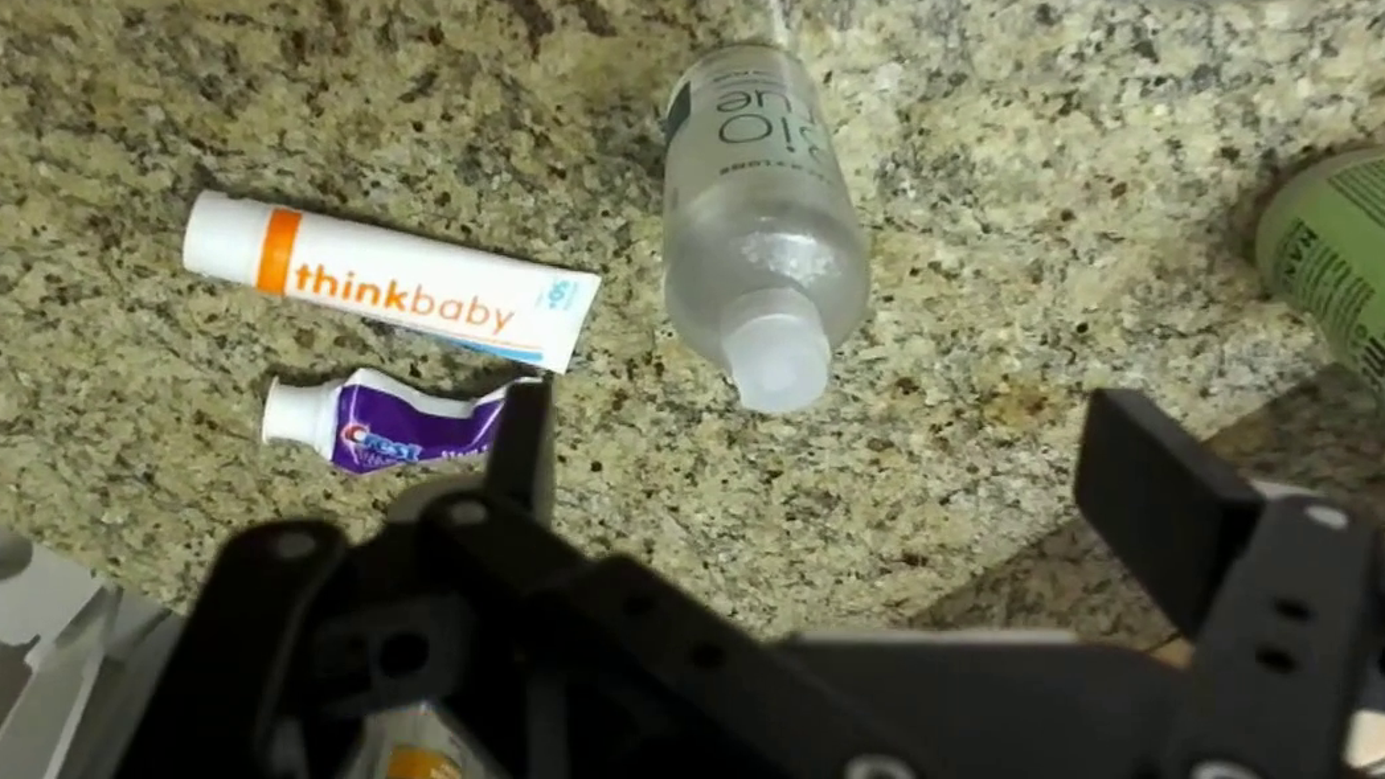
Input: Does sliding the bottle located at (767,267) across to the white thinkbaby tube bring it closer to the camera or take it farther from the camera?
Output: farther
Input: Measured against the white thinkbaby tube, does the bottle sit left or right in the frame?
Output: right
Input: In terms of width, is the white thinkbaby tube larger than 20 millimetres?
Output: yes
